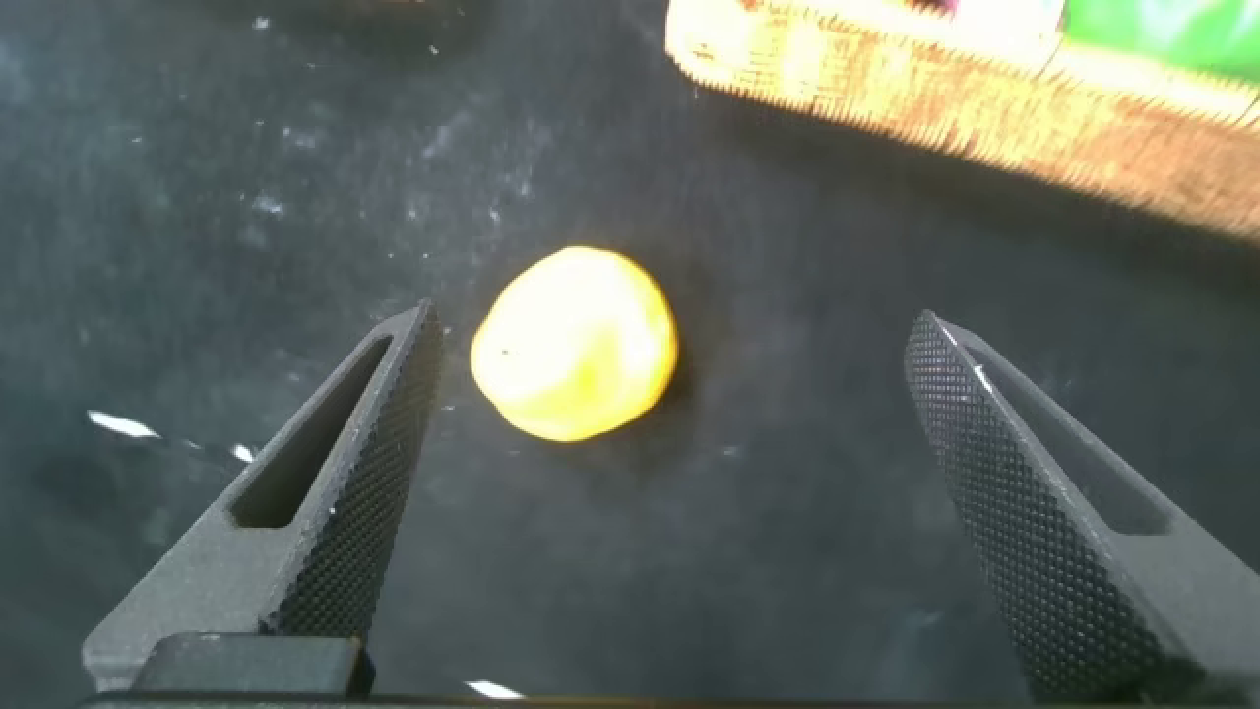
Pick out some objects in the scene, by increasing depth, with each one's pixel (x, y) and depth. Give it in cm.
- yellow round fruit: [581, 343]; 20.0 cm
- brown wicker basket: [1182, 146]; 20.4 cm

